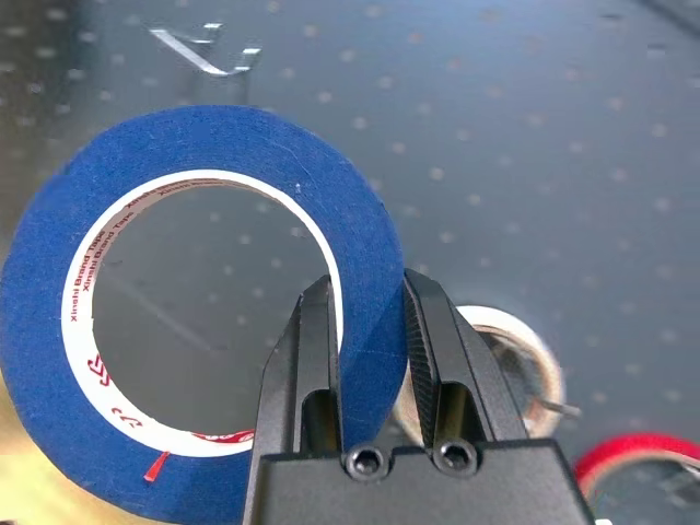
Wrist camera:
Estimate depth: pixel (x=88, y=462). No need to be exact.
Roughly 12 cm from the viewpoint.
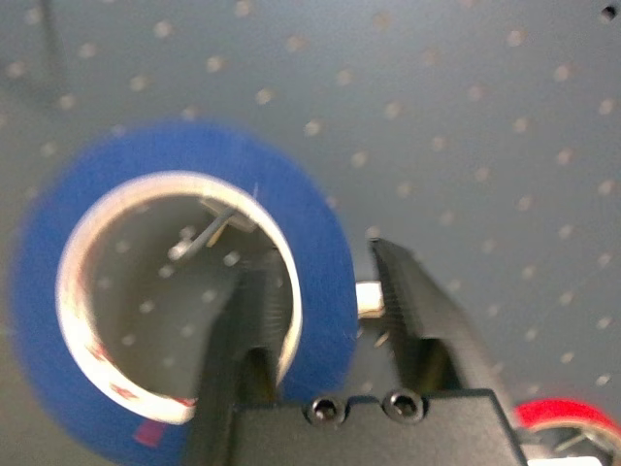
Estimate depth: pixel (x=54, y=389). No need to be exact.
Roughly 12 cm from the viewpoint.
